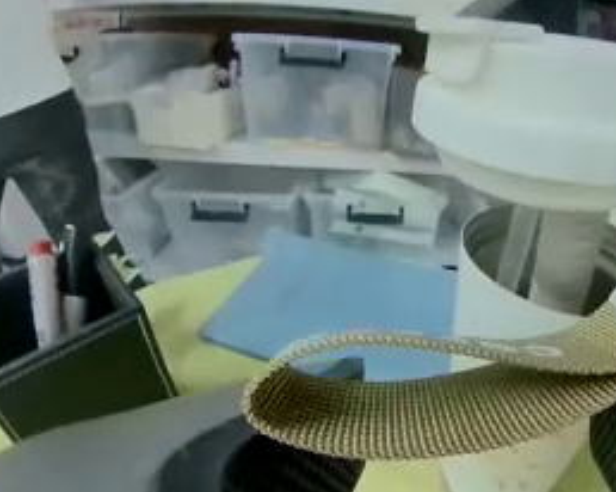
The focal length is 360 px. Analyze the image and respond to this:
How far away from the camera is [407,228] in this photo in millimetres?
1099

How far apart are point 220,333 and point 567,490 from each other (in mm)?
287

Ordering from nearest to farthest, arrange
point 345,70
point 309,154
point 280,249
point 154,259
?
point 280,249
point 345,70
point 309,154
point 154,259

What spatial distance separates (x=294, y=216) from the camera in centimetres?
113.2

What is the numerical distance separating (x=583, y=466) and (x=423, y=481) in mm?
110

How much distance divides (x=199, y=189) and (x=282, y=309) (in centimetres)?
87.4

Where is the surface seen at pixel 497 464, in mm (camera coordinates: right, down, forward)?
(69, 95, 129)

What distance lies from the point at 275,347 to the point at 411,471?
14.3cm

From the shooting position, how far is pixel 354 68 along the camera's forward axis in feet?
2.838

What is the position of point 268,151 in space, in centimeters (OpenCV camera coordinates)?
(-11.6, -25.5, 103.7)

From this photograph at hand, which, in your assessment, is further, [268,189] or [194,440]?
[268,189]

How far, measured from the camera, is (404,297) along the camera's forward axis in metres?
0.342

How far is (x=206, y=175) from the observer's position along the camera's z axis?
1198mm

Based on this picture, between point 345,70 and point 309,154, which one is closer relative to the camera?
point 345,70

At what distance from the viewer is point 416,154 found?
0.950 m

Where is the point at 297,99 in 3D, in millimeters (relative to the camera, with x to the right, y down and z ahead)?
(-46, -386, 963)

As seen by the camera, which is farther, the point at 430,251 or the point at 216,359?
the point at 430,251

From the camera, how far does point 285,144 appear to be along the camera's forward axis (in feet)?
3.422

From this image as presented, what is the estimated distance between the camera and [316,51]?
84.5 centimetres

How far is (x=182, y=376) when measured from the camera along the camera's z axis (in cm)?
30.6

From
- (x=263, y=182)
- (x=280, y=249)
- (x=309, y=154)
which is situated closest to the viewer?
(x=280, y=249)

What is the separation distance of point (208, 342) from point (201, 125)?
31.58 inches

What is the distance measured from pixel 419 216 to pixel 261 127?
52.6cm
